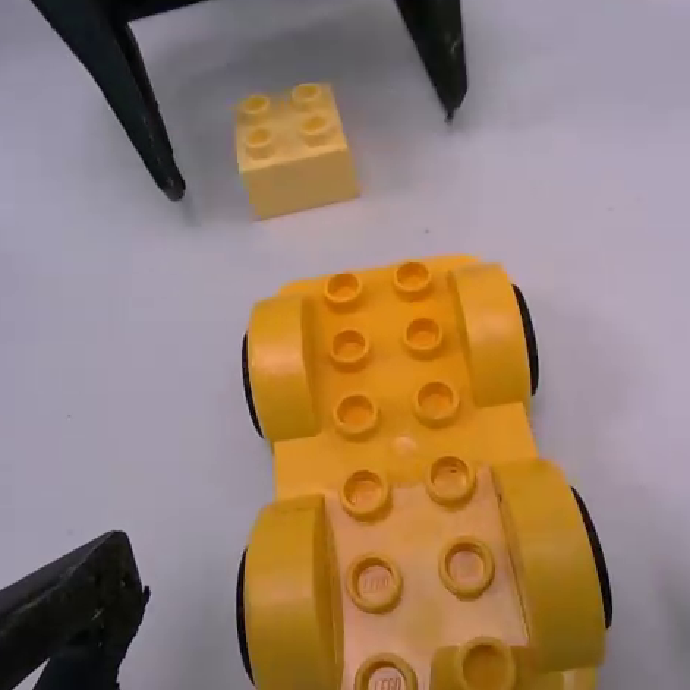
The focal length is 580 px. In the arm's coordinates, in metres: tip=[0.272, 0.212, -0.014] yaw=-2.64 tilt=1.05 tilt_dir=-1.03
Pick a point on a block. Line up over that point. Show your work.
Block: at (293, 157)
Spot straight below the gripper: (421, 569)
Offset right in the image: about -0.036 m
Offset up in the image: about 0.115 m
Image right, in the arm's axes = (cos(yaw), sin(yaw)) = (cos(-2.64), sin(-2.64)) = (-0.877, -0.481)
Image up, in the arm's axes = (-sin(yaw), cos(yaw)) = (0.481, -0.877)
Move = offset right * image right + offset up * image up = -0.036 * (-0.877, -0.481) + 0.115 * (0.481, -0.877) = (0.087, -0.084) m
Target = tip + move = (0.272, 0.212) + (0.087, -0.084) = (0.359, 0.128) m
Distance to move = sqrt(0.087^2 + (-0.084)^2) = 0.121 m
Lined up before moving (within 0.02 m)? 0.121 >= 0.02, so no
